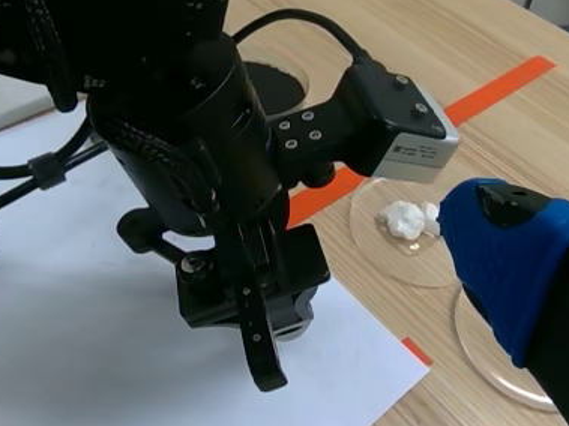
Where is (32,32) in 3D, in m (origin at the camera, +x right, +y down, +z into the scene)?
(-0.068, -0.049, 0.154)

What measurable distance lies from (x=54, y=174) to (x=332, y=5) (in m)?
0.39

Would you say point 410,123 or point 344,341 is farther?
point 344,341

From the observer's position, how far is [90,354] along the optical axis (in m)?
0.31

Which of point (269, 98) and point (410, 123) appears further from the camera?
point (269, 98)

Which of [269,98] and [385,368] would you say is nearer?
[385,368]

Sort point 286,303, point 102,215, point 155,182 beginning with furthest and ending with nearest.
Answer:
point 102,215 > point 286,303 > point 155,182

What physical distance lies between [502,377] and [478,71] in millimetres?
287

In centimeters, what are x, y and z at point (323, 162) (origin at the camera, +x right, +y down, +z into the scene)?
(1.6, -2.0, 23.6)

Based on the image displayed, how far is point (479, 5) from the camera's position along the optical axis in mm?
584

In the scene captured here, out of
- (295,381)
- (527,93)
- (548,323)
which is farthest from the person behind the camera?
(527,93)

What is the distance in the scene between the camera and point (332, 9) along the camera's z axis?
1.798ft

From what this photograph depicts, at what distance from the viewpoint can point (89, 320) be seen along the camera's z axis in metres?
0.32

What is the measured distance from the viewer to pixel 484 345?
13.27 inches

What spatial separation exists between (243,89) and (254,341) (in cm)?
9.0

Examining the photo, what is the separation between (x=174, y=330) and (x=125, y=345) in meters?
0.03

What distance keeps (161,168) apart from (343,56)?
342 millimetres

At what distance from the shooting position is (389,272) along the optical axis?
36.3 cm

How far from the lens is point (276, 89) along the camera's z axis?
458 mm

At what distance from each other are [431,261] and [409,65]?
0.21 meters

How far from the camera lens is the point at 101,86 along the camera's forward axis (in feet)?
0.57

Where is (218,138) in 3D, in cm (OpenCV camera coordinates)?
(-2.2, -2.5, 19.8)

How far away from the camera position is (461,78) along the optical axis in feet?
1.64
